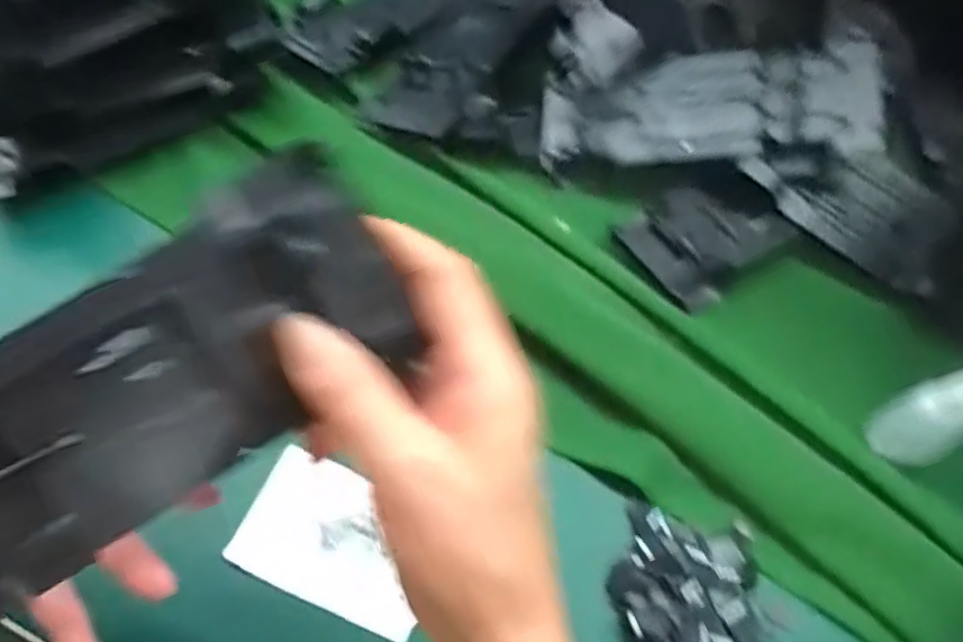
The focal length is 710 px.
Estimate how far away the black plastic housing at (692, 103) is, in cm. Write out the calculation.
Opposite edges: (542, 111), (886, 96)
True size ≈ 21.6 cm
Size in the image = √((886 - 542)² + (111 - 96)²) = 344 px
Depth = focal length × true size / size in the image = 710 × 21.6 / 344 = 44.6 cm
